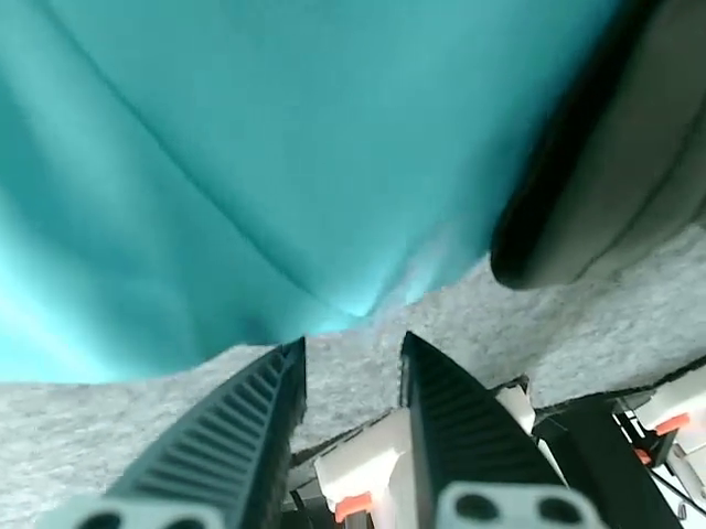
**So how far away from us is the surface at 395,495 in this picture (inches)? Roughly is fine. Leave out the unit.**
8

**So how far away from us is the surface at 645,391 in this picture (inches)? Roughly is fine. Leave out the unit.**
12

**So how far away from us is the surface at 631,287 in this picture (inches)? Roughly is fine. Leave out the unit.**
7

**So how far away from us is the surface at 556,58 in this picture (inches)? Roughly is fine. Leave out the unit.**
4

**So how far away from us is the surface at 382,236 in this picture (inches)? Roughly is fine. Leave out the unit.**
4

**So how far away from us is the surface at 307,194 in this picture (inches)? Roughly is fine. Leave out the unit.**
4

